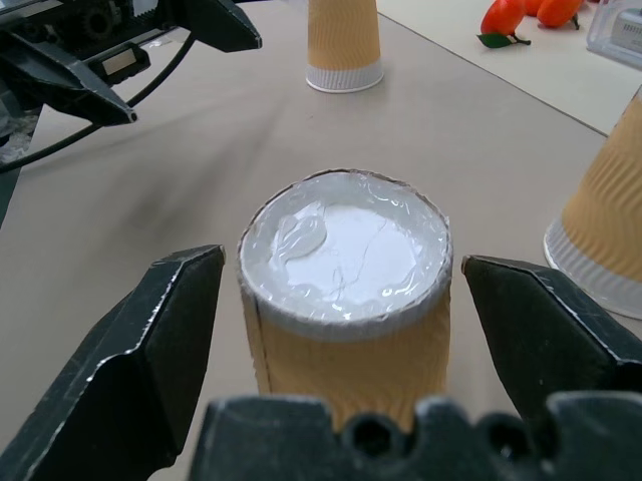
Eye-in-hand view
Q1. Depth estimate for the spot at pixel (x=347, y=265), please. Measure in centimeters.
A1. Maybe 8.8 centimeters.

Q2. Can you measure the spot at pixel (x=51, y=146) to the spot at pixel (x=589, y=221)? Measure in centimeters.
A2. Somewhere around 35.5 centimeters.

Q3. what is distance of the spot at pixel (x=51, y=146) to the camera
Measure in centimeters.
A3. Maybe 30.4 centimeters.

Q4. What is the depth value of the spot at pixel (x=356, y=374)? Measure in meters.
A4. About 0.087 meters.

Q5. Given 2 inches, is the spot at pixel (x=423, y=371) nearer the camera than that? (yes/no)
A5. no

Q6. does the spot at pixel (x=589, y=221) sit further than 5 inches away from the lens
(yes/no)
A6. yes

